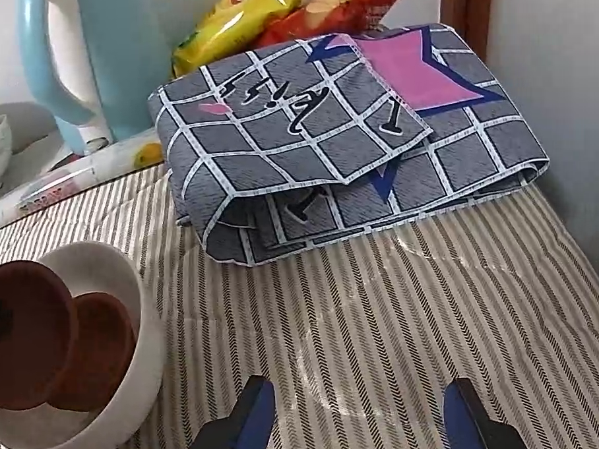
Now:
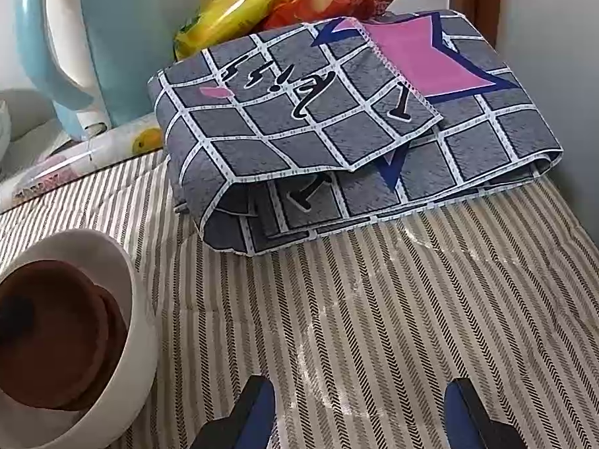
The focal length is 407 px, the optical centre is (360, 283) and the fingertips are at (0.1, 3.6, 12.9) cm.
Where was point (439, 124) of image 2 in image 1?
[429, 137]
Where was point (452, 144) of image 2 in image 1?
[442, 155]
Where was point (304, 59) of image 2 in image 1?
[299, 75]
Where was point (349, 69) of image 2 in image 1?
[343, 85]
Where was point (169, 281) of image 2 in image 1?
[173, 290]
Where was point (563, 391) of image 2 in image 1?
[551, 389]
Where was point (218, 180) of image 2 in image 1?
[219, 194]
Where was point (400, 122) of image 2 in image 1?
[392, 135]
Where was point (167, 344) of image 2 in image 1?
[173, 351]
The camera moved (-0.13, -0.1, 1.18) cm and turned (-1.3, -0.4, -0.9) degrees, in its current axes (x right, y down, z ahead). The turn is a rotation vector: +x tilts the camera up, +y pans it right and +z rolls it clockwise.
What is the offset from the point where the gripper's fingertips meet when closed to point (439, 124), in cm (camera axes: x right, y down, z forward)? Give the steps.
Match in image 1: (429, 137)
Lens distortion: too large to triangulate
Depth ≈ 26.0 cm
Right of the camera ≈ 5.4 cm
Down from the camera ≈ -10.9 cm
From the fingertips = (right, down, depth) - fingertips = (5.4, -10.9, 26.0) - (0.1, 3.6, 12.9) = (5.3, -14.5, 13.1) cm
Between the fingers? no
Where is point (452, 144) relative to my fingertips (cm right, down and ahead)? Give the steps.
Match in image 1: (442, 155)
Lens distortion: small
Corrected for the turn = (442, 155) rotated by (1.3, 0.4, 0.9) degrees = (448, 146)
Disparity in x = 448 - 452 = -4 px, too small to triangulate
Depth ≈ 25.8 cm
Right of the camera ≈ 6.2 cm
Down from the camera ≈ -9.4 cm
From the fingertips = (right, down, depth) - fingertips = (6.2, -9.4, 25.8) - (0.1, 3.6, 12.9) = (6.1, -13.0, 12.9) cm
Between the fingers? no
